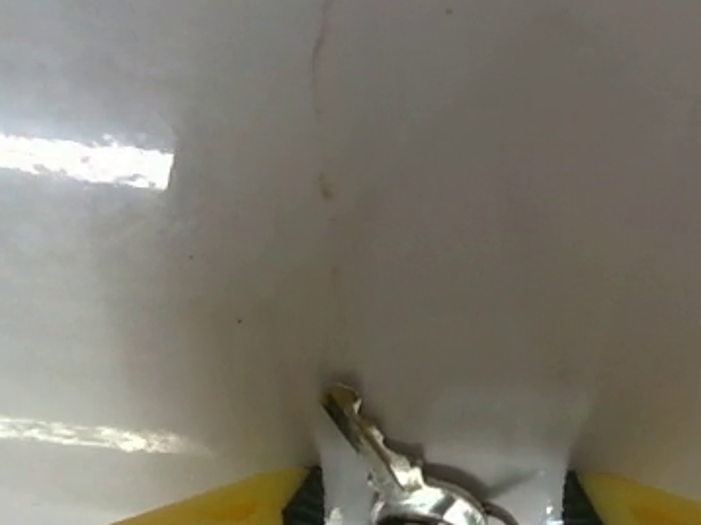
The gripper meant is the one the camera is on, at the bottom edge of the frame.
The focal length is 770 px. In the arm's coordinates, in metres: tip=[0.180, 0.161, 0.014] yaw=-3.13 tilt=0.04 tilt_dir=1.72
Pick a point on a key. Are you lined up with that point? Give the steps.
Key: pixel (430, 512)
Where the gripper would land: (444, 509)
Error right in the image ~ -0.001 m
Error up in the image ~ 0.001 m
Image right, in the arm's axes = (cos(yaw), sin(yaw)) = (cos(-3.13), sin(-3.13)) = (-1.000, -0.012)
Image up, in the arm's axes = (-sin(yaw), cos(yaw)) = (0.012, -1.000)
Move = error right * image right + error up * image up = -0.001 * (-1.000, -0.012) + 0.001 * (0.012, -1.000) = (0.001, -0.001) m
Target = tip + move = (0.180, 0.161) + (0.001, -0.001) = (0.181, 0.160) m
Length of the move = sqrt(0.001**2 + (-0.001)**2) = 0.001 m
Lined up (within 0.02 m)? 0.001 < 0.02, so yes
